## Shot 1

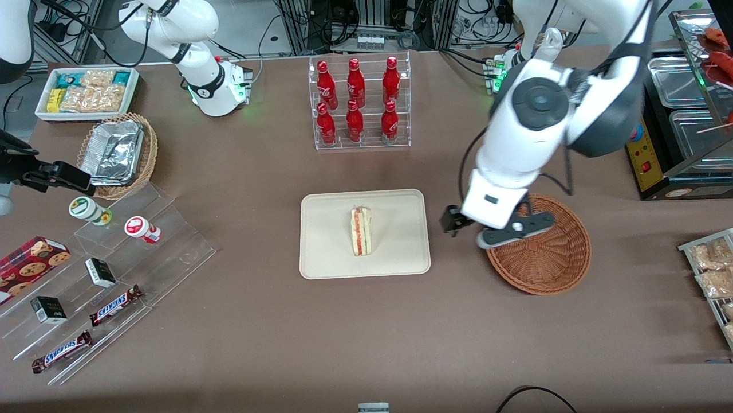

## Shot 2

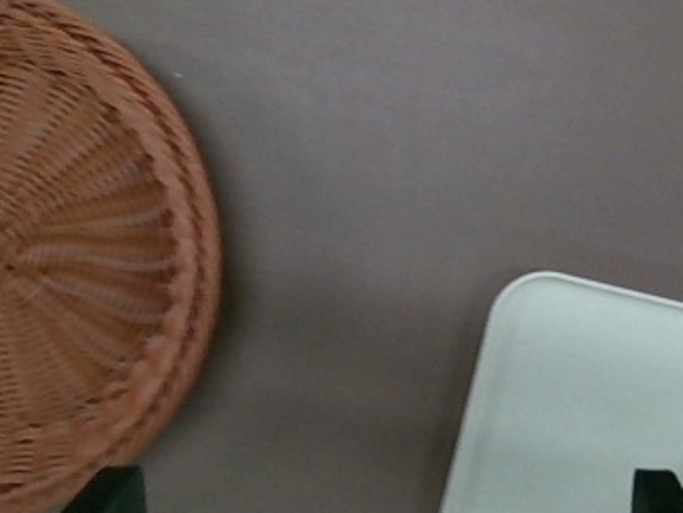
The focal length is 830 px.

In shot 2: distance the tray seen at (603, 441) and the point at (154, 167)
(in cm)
roughly 31.3cm

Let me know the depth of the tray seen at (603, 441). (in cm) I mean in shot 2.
Looks like 49.5cm.

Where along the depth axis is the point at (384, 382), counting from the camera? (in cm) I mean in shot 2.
I'd estimate 50.7cm.

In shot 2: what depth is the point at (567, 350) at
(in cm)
Around 49.1cm.

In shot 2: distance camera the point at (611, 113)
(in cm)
47.4cm, roughly.

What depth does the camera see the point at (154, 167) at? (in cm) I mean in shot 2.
About 48.7cm from the camera.

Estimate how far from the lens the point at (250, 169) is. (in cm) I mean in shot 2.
Depth: 50.0cm.

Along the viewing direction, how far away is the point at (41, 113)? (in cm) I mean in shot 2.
49.6cm, roughly.

